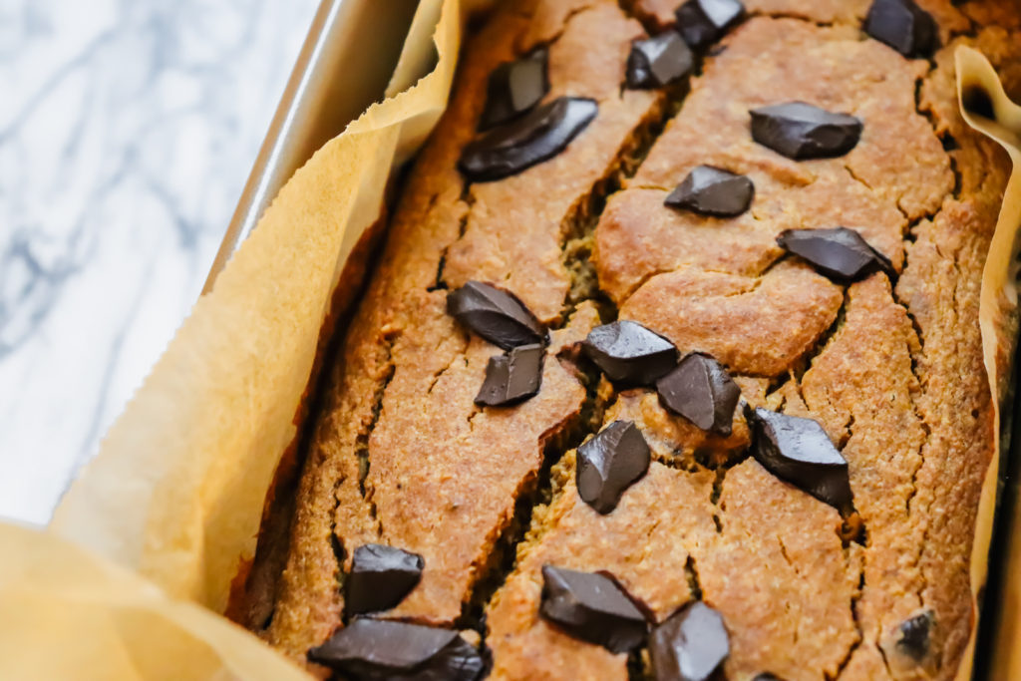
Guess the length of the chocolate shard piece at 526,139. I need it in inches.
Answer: 1.0 inches.
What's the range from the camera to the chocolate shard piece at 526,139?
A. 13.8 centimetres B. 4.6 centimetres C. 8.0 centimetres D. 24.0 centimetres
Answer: D
